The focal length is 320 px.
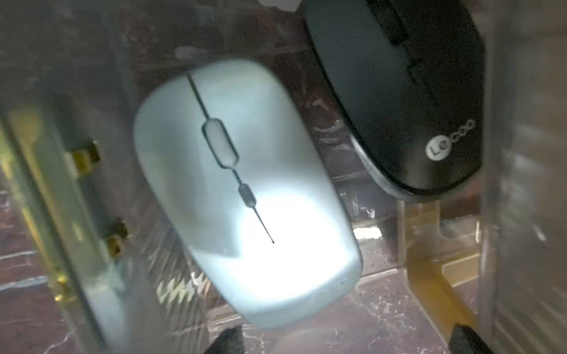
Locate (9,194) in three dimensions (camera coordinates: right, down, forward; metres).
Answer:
(-0.097, 0.005, 0.140)

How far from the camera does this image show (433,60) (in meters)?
0.108

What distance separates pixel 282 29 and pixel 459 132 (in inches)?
3.23

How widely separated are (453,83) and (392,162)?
0.036 meters

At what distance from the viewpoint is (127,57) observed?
0.131 meters

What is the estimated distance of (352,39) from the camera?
0.362ft

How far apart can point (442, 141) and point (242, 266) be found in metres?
0.085

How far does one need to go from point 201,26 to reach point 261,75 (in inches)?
1.52

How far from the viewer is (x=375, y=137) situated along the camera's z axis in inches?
4.54

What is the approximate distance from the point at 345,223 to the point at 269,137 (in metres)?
0.043

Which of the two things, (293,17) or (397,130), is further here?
(293,17)

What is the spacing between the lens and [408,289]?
193mm

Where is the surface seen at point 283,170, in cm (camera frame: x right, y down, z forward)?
(0.1, -0.2, 11.4)

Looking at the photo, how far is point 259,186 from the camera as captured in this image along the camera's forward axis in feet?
0.374

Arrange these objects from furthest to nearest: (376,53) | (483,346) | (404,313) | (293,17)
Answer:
(404,313) → (293,17) → (376,53) → (483,346)

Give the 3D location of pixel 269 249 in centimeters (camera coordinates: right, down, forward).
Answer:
(-0.4, 2.4, 12.1)

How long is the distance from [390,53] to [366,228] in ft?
0.308

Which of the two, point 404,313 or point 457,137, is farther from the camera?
point 404,313

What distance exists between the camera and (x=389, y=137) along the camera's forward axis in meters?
0.115

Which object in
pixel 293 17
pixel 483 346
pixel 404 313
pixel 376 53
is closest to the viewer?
pixel 483 346

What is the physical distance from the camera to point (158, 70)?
0.439 ft

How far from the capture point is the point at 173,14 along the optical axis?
12.8 cm
